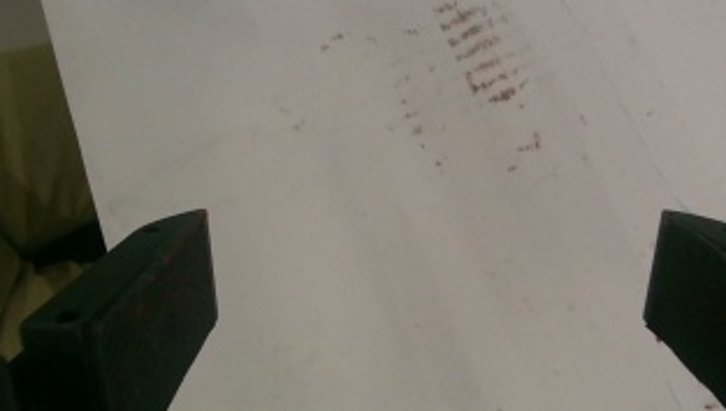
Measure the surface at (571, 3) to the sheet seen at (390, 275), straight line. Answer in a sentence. The distance of the surface at (571, 3) from the sheet seen at (390, 275) is about 7.8 inches.
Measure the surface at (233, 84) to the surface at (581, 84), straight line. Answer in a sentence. The distance of the surface at (233, 84) from the surface at (581, 84) is about 8.0 inches.
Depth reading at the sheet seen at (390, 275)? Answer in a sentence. The sheet seen at (390, 275) is at a depth of 10.6 inches.
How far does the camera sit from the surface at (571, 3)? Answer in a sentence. The surface at (571, 3) has a depth from the camera of 11.9 inches.
